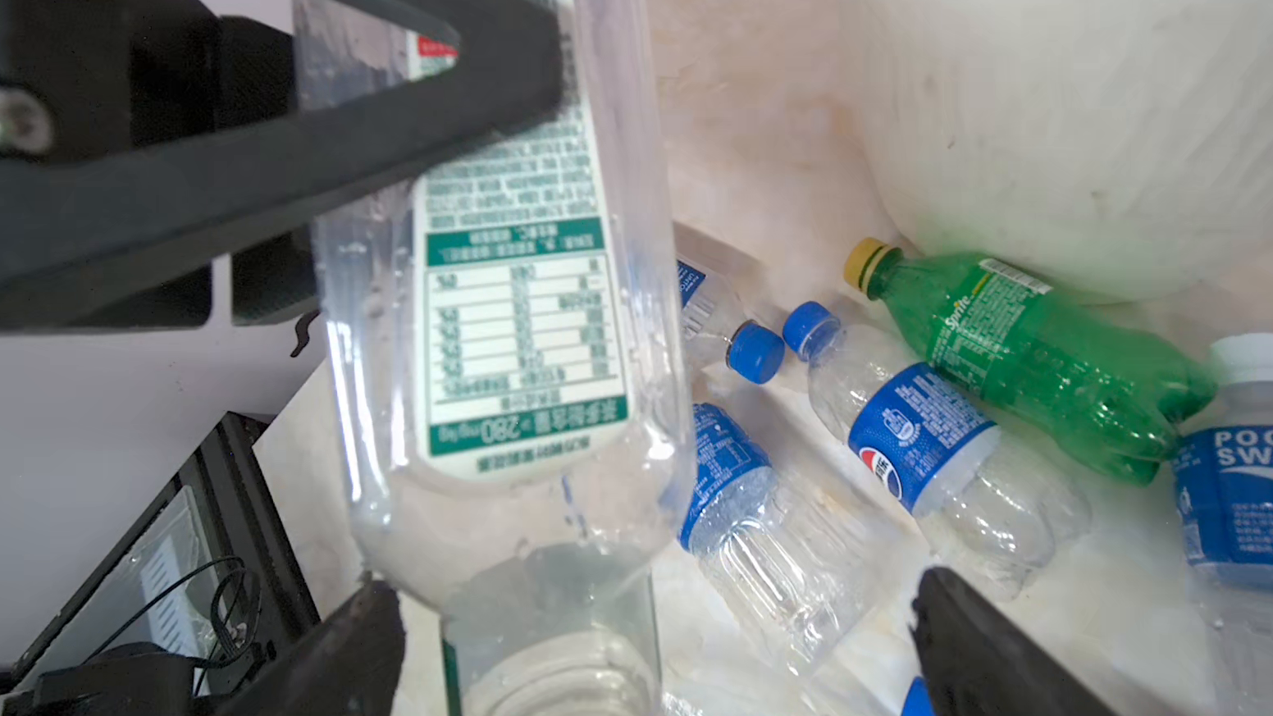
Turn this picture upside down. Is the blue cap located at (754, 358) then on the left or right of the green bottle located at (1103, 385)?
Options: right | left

right

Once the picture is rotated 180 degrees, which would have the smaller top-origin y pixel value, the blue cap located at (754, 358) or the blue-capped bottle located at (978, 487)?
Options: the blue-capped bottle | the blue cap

the blue-capped bottle

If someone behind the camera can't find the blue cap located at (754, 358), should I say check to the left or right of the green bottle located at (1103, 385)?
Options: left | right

left

